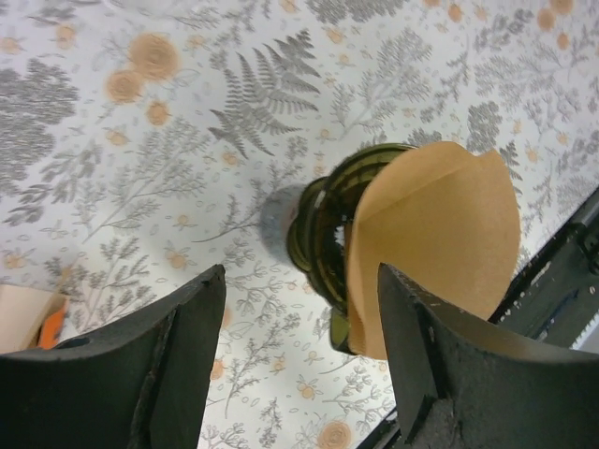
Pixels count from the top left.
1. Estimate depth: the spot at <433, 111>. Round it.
0.44 m.
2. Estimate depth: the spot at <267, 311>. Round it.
0.39 m.
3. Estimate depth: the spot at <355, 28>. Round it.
0.41 m.
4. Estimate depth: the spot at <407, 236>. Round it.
0.18 m.
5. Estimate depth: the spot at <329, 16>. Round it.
0.41 m.
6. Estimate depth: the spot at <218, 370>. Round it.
0.38 m.
